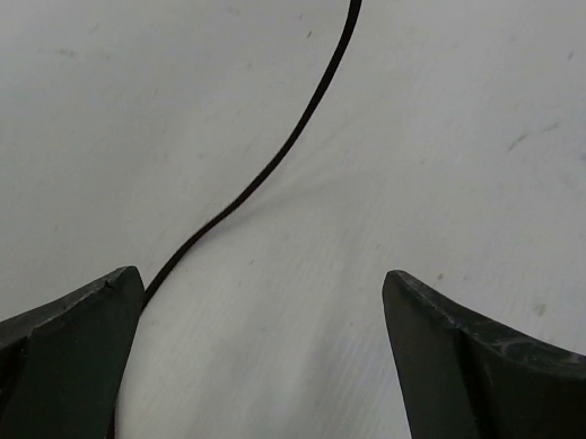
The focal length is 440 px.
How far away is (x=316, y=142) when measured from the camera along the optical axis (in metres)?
0.290

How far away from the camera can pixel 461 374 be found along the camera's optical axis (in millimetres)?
87

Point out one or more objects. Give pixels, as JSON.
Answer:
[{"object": "cable", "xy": [302, 124]}]

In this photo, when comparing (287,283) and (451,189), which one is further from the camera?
(451,189)

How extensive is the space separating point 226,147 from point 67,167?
0.108 meters

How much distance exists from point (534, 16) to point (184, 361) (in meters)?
0.347

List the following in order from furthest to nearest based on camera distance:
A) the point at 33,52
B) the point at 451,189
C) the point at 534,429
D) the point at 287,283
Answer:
the point at 33,52
the point at 451,189
the point at 287,283
the point at 534,429

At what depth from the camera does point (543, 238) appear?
245mm

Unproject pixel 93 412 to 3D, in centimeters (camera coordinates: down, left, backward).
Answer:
(5.0, 5.2, -11.1)

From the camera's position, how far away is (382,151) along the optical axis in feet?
0.927

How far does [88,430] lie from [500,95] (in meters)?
0.303

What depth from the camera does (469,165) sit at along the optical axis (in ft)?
0.896

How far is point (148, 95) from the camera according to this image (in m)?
0.322

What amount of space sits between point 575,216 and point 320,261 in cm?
14.5

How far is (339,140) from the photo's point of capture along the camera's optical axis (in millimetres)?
289

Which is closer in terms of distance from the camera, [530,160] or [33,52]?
[530,160]

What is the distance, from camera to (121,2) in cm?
38.4

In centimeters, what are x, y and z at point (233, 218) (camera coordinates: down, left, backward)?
(-0.1, 3.6, -26.3)
